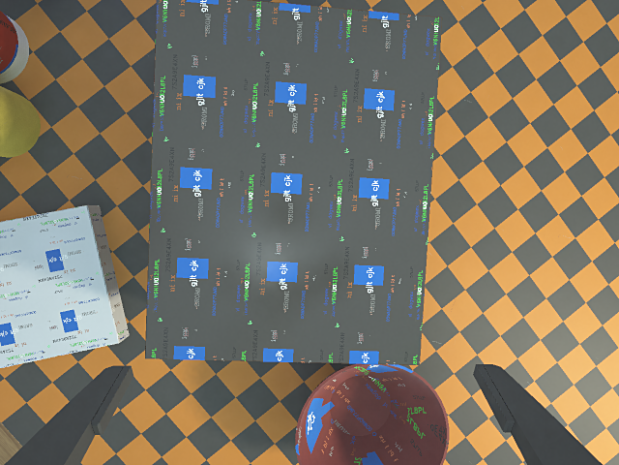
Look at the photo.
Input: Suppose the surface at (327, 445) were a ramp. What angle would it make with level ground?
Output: 54 deg.
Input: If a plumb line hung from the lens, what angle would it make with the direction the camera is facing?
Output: 5 deg.
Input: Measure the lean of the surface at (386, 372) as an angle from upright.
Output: 34 deg.
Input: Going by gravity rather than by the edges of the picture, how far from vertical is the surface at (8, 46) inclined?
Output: 0 deg.
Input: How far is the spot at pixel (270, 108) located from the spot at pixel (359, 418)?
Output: 32.1 cm.
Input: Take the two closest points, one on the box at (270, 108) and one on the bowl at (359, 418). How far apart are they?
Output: 1.7 cm.
